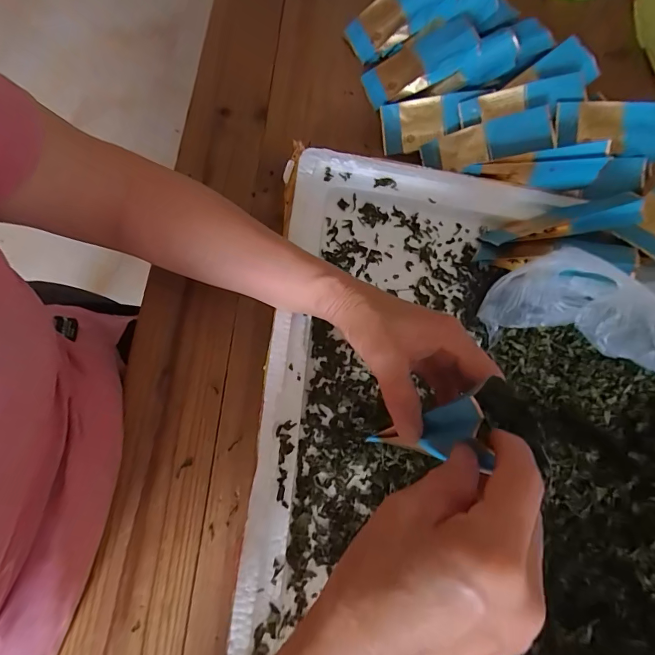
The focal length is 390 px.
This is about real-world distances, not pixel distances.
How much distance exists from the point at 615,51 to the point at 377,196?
0.521 m

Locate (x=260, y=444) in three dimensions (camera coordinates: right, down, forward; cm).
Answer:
(-4.9, 8.5, 28.6)

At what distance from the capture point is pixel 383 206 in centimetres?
39.3

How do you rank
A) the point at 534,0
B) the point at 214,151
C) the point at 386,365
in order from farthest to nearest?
the point at 534,0 > the point at 214,151 > the point at 386,365

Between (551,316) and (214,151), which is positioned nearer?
(551,316)

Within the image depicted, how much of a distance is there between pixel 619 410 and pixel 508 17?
0.456 meters

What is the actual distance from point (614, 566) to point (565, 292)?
21.5cm

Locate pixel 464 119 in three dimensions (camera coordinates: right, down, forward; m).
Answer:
(0.152, -0.231, 0.434)

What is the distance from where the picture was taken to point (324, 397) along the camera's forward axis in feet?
1.094

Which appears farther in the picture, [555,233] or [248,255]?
[555,233]

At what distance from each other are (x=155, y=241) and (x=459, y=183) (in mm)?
288

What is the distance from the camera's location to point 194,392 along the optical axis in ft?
1.119

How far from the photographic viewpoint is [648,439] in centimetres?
31.4

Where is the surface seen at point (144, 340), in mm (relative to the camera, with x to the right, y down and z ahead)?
(-166, 11, 352)

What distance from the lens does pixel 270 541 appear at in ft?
0.900

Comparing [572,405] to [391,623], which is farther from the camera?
[572,405]

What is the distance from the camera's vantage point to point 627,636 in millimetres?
283

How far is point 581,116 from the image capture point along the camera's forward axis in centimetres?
41.4

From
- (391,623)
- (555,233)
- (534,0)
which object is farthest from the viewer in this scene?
(534,0)

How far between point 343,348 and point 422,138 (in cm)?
26.2

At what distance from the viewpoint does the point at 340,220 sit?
1.266 feet

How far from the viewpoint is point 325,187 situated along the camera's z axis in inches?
14.83

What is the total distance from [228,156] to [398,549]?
0.396m
